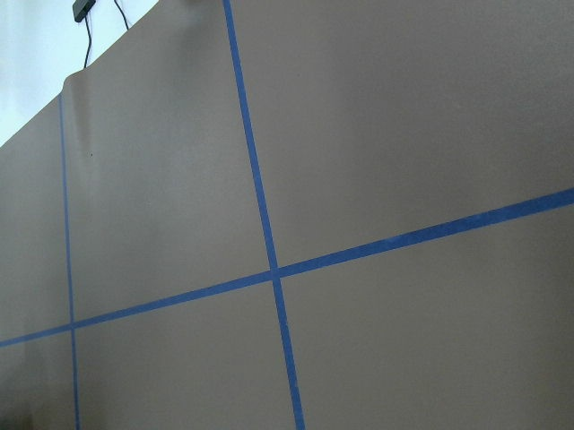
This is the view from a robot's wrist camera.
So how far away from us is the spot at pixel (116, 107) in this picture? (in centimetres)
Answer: The camera is 60.6 cm from the spot at pixel (116, 107).
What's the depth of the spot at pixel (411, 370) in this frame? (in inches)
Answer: Its depth is about 12.7 in.
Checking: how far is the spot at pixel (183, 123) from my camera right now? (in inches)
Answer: 20.2 in.
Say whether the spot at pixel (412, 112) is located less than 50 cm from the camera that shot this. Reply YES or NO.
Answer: YES.
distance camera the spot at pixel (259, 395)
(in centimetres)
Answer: The camera is 40.6 cm from the spot at pixel (259, 395).
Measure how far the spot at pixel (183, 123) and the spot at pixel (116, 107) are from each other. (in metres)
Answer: approx 0.160 m
